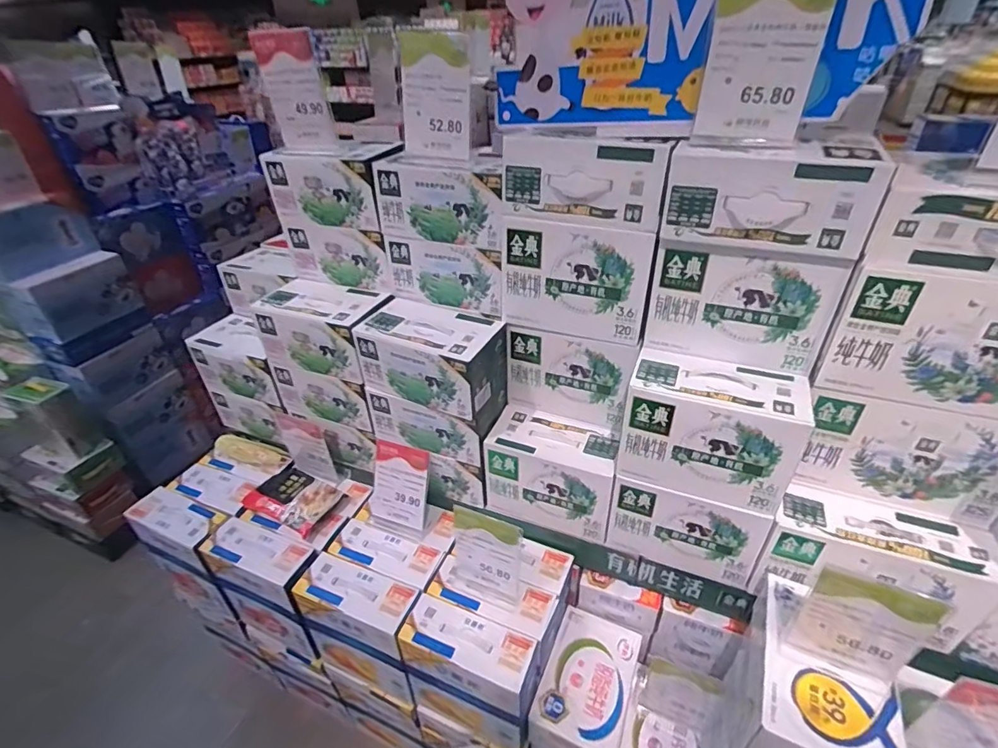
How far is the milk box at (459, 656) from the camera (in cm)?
107.9
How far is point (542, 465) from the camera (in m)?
1.098
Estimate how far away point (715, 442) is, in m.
0.853
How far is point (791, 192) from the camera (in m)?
0.718
